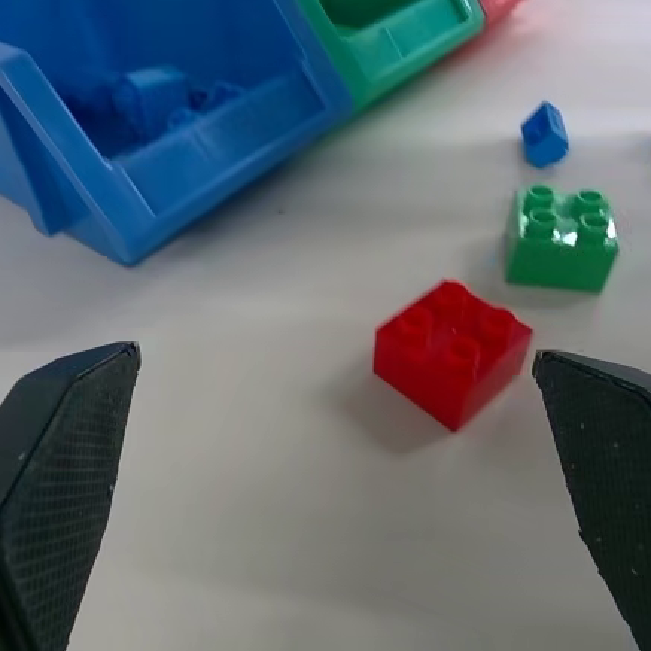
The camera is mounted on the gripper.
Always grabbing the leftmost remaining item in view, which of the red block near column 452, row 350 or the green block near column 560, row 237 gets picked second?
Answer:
The green block.
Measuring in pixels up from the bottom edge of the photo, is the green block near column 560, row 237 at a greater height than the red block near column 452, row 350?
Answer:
Yes.
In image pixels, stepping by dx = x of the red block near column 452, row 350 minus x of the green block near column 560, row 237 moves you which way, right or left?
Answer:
Left.
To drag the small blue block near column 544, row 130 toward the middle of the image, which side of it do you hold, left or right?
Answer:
Left.
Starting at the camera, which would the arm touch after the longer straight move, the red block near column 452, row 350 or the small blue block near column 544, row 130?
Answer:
The small blue block.
